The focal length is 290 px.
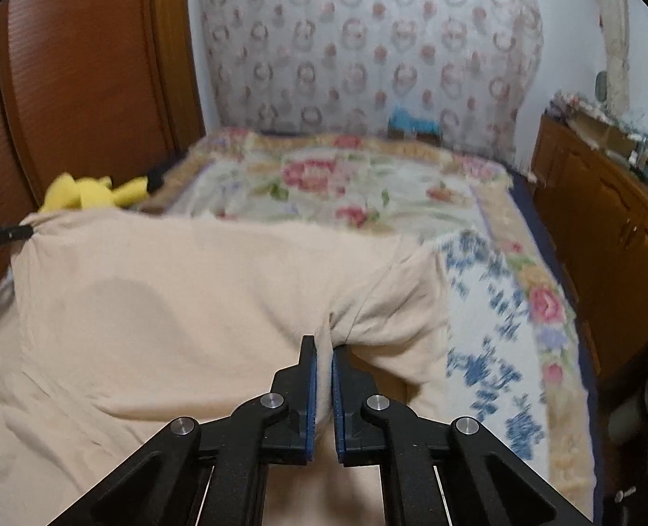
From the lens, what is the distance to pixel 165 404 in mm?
140

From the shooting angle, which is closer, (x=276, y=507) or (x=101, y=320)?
(x=276, y=507)

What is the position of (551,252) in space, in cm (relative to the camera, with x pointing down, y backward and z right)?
(-3.4, -66.5, 67.5)

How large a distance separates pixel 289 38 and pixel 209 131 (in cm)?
97.2

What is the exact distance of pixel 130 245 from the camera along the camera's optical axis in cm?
24.0

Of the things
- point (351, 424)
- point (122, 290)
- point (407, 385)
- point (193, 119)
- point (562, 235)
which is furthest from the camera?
point (193, 119)

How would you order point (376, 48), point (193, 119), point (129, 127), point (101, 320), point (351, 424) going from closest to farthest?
1. point (351, 424)
2. point (101, 320)
3. point (129, 127)
4. point (376, 48)
5. point (193, 119)

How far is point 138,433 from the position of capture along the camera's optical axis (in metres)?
0.13

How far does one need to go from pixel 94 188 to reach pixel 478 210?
1112mm

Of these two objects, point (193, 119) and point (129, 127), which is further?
point (193, 119)

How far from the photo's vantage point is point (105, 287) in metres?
0.20

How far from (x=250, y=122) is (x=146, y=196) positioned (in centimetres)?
151.1

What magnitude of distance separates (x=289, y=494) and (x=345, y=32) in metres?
2.00

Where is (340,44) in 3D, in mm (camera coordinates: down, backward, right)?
(-1364, -1435, 109)

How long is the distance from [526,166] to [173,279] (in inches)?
83.74

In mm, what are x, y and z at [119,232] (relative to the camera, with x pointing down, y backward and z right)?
(-34, -253, -217)

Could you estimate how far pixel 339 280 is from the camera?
0.653 feet

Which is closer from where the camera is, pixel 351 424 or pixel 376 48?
pixel 351 424

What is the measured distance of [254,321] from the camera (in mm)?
185

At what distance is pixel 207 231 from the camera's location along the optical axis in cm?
25.3

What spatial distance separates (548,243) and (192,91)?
2237mm

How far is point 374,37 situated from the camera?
4.448 feet

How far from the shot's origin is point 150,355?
16.5 cm
